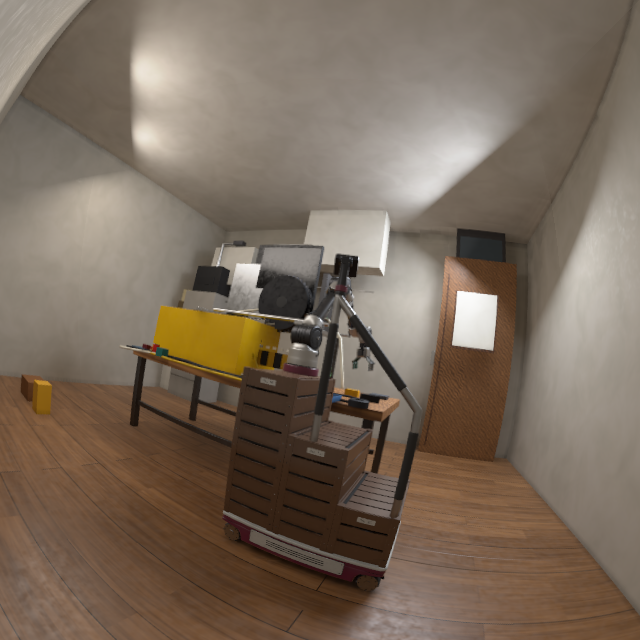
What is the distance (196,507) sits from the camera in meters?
1.375

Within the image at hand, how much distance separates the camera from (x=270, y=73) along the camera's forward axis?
1848 mm

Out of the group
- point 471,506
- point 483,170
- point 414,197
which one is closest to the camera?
point 471,506

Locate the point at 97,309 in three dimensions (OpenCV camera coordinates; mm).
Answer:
(-2912, -137, 3296)

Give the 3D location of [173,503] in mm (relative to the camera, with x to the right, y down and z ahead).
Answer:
(-799, 1001, 1339)

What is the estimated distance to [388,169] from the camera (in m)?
2.933

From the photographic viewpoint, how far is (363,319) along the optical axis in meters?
4.329

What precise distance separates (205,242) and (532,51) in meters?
5.270

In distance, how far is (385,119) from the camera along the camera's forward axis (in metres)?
2.206

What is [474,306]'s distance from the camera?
10.812 feet

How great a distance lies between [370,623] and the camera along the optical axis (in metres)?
0.712

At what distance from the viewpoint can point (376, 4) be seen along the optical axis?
1.126 meters

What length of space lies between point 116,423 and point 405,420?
3.416 m

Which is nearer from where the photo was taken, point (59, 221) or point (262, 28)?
point (262, 28)

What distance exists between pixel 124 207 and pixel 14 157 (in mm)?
1771

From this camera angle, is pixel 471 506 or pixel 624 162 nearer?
pixel 624 162

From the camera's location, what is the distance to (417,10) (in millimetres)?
1103

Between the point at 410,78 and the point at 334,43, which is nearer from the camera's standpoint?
the point at 334,43

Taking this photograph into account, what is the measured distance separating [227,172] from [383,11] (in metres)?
2.765

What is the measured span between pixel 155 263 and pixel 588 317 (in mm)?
5230

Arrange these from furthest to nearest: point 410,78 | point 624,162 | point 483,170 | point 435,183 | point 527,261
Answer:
point 527,261
point 435,183
point 483,170
point 410,78
point 624,162

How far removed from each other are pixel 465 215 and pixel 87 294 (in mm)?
4914

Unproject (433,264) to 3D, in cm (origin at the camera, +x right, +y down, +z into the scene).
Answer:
(160.8, -78.6, 411.1)
